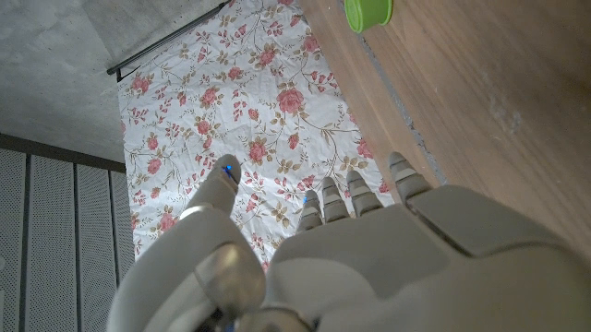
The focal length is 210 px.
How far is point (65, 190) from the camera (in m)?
1.145
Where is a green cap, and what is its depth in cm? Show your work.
Position in the image: (367, 14)
Opposite edges: (346, 17), (391, 17)
Size in pixels = 391 − 346 = 45 px
Real size ≈ 4.7 cm
Depth = focal length × real size ÷ size in pixels = 210 × 4.7 ÷ 45 = 21.9 cm
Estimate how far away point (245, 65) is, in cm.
71.3
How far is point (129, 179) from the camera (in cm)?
75.1
